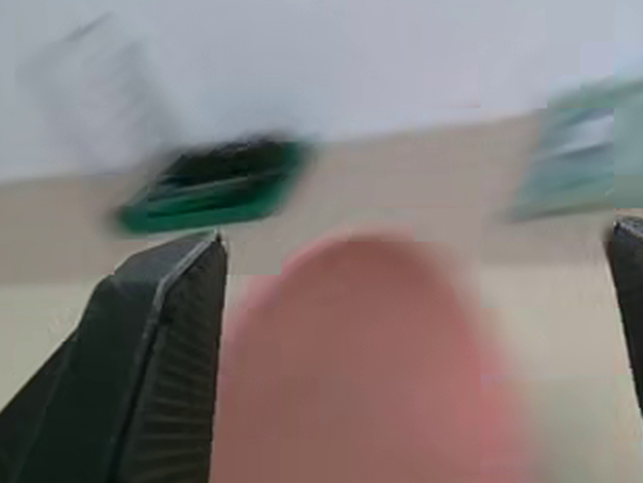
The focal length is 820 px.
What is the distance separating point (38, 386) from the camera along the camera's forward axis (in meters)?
0.068

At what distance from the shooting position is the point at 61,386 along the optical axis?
0.221 ft

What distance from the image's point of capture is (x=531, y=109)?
2.060ft

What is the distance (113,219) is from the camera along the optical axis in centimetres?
70.5

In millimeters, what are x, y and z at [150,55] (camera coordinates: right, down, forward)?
(-154, -170, 742)

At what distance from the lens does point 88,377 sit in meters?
0.067

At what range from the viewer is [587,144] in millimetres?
523

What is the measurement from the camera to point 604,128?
0.528 meters

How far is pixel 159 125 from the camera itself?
77.0 cm

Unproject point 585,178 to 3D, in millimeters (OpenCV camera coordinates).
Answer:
(161, -39, 494)

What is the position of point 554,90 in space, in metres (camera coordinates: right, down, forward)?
(0.177, -0.115, 0.613)

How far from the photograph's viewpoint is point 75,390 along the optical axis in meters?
0.066
